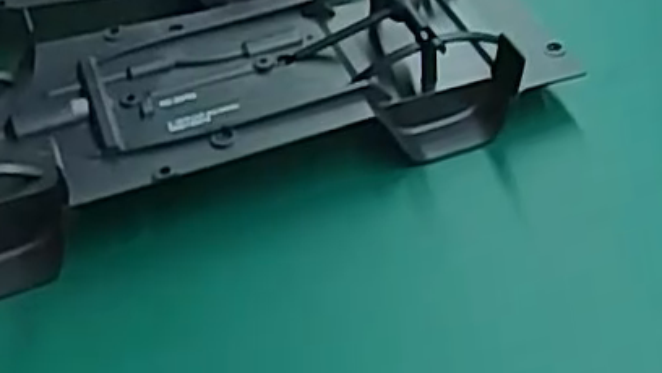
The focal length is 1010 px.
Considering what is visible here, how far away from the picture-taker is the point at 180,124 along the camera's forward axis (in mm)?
274

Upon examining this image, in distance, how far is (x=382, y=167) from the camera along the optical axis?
0.914 ft

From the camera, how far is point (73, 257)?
262 mm

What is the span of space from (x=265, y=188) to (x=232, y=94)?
3.2 cm

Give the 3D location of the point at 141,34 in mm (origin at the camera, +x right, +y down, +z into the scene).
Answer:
(-56, -45, 302)

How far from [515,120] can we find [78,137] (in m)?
0.12

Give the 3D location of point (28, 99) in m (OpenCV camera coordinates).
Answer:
(-0.083, -0.024, 0.281)

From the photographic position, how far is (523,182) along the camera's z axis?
11.31 inches

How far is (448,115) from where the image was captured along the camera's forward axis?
0.29 metres

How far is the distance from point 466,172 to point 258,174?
0.198 feet

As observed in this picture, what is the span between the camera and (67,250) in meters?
0.26

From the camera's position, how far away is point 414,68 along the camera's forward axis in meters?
0.28

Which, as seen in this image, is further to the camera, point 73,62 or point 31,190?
point 73,62

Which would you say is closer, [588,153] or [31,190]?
[31,190]

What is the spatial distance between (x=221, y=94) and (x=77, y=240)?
56 mm

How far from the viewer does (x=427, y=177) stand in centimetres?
28.3

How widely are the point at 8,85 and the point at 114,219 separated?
0.06 metres

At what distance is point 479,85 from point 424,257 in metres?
0.05

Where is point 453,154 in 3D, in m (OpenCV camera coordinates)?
(0.035, -0.009, 0.285)

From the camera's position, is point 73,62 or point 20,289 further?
point 73,62

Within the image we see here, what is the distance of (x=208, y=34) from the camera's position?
0.976 feet
